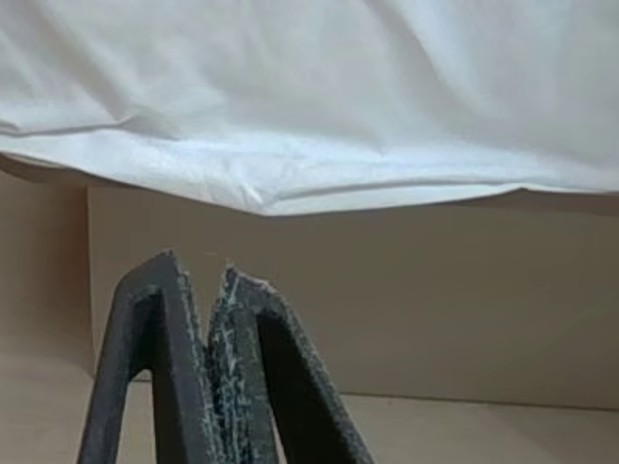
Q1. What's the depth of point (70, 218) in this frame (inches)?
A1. 48.4

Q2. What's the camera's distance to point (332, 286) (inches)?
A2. 37.4

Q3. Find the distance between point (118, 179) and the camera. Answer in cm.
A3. 77.3

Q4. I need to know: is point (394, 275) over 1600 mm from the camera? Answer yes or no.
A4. no

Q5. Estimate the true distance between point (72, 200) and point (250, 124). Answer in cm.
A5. 53.0

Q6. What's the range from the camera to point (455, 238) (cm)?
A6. 92.4

